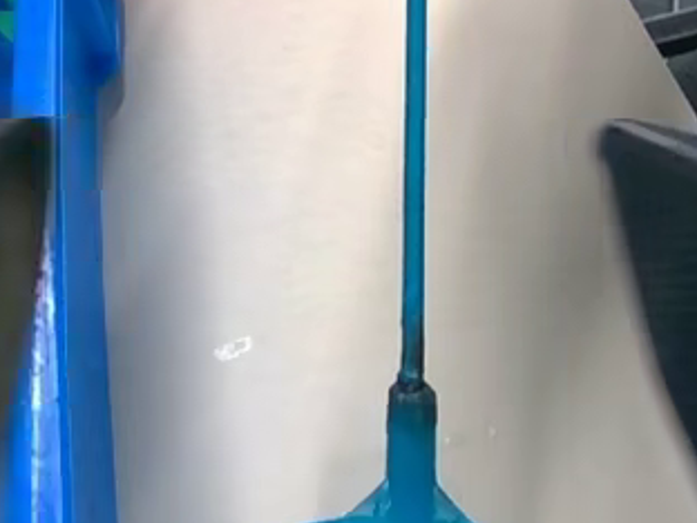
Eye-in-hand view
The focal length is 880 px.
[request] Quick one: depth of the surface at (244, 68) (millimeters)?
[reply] 274
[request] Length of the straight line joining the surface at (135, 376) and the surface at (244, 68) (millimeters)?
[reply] 103
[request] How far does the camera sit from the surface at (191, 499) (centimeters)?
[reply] 22.1
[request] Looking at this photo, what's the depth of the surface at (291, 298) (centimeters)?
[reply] 24.3
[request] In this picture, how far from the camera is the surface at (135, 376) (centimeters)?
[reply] 23.5
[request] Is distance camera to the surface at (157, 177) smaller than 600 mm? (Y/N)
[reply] Y
